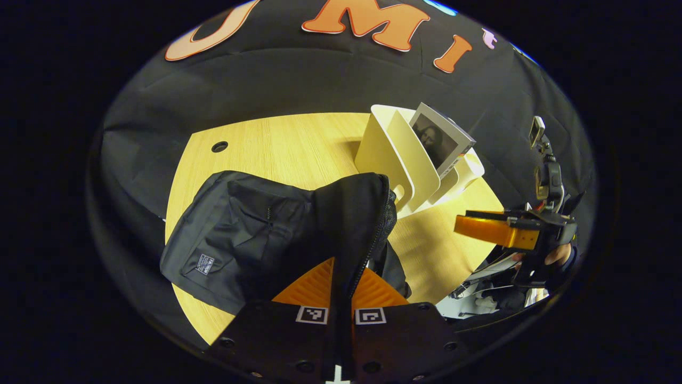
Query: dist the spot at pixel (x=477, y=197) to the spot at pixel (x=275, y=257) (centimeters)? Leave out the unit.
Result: 78.1
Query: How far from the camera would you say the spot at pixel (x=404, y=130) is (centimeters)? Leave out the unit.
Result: 38.6
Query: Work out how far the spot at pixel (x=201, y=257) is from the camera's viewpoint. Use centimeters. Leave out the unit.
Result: 21.5
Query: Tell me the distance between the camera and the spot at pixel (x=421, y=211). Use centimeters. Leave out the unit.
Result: 44.9
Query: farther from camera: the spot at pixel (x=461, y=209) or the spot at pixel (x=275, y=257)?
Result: spot at pixel (x=461, y=209)
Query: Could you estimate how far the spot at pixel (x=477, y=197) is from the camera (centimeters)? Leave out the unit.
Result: 56.5
